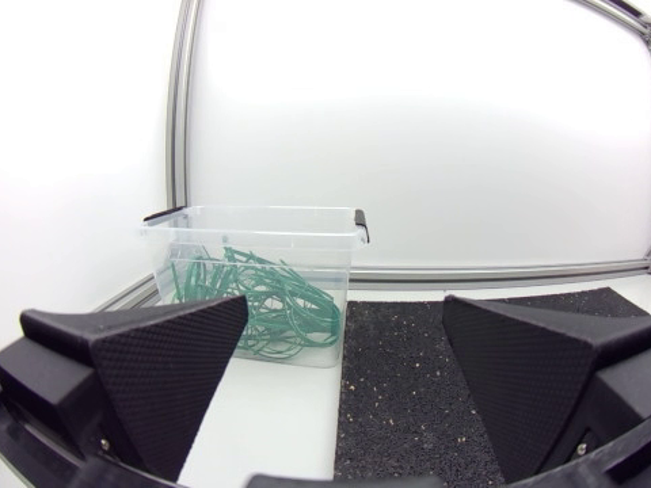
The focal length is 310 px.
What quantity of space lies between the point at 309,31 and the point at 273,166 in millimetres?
301

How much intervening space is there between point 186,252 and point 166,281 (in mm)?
60

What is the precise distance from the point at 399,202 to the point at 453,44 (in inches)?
14.53

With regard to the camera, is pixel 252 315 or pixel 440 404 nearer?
pixel 440 404

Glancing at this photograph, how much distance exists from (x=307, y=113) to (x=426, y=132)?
0.804 ft

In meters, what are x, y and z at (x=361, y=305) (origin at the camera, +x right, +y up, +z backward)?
(0.059, -0.104, -0.508)

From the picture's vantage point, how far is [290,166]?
0.611 meters

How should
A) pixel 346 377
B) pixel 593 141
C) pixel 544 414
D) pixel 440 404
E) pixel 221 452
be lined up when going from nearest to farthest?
pixel 544 414, pixel 221 452, pixel 440 404, pixel 346 377, pixel 593 141

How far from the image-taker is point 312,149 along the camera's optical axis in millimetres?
598

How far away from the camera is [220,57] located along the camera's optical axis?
561mm

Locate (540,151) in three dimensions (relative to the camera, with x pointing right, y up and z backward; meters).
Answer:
(0.480, 0.201, -0.543)

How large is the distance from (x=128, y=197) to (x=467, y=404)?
596mm

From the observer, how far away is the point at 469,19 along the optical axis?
48.2 cm

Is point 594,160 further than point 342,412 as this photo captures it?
Yes

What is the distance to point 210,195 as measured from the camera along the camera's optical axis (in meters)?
0.644

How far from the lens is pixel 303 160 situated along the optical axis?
1.987 feet

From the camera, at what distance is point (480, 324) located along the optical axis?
0.071 meters

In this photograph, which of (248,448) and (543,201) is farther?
(543,201)

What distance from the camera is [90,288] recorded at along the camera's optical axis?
0.376m

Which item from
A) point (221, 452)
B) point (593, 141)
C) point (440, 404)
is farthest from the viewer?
point (593, 141)

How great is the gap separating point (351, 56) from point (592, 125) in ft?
2.022

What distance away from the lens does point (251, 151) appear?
61.0 cm

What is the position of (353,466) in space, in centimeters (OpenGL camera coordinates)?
(2.0, -18.6, -20.6)
